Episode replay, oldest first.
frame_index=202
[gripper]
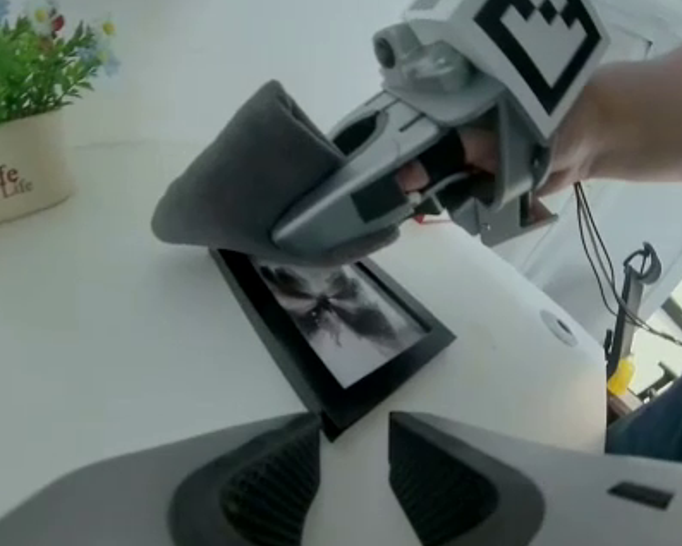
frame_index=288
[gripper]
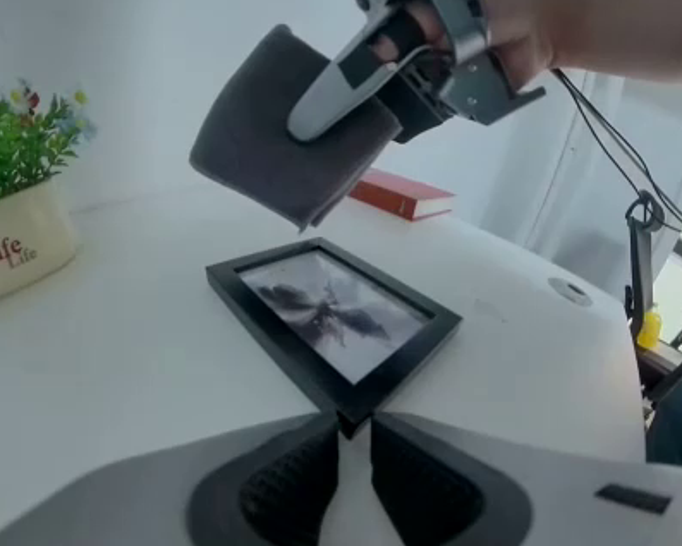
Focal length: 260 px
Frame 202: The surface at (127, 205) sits 19 cm from the camera.
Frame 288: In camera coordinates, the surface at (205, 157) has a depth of 17 cm.
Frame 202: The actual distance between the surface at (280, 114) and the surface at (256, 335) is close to 11 cm.
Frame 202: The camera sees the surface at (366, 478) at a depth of 9 cm.
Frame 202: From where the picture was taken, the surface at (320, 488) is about 9 cm away.
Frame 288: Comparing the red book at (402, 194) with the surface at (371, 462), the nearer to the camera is the surface at (371, 462).
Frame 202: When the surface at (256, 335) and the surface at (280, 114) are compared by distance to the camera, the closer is the surface at (280, 114).
